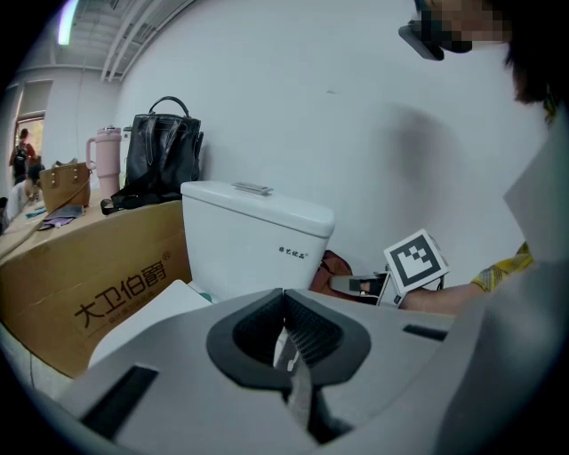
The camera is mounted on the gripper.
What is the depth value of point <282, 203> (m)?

Its depth is about 0.237 m.

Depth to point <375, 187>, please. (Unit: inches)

Depth: 12.9 in.

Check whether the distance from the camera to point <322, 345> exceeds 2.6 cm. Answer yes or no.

Yes.

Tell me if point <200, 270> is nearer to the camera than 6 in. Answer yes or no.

No.

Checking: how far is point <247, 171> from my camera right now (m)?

It's about 0.436 m away.

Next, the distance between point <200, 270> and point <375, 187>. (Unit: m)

I'd say 0.552 m.

